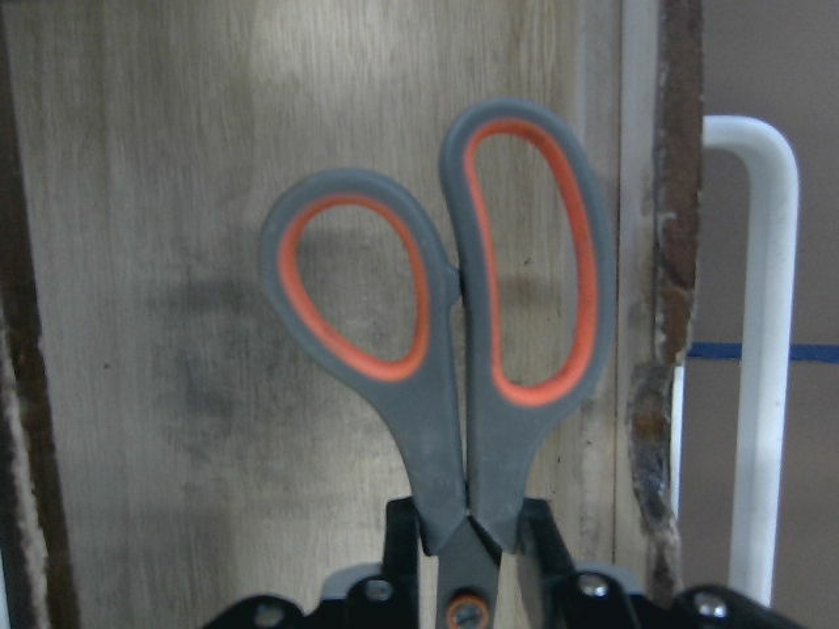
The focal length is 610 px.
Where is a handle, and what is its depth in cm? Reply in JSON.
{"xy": [511, 418], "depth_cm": 14.0}
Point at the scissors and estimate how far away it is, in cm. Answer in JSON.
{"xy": [469, 510], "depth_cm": 14.6}
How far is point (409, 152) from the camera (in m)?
0.203
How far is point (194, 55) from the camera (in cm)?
20.3
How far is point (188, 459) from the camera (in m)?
0.223
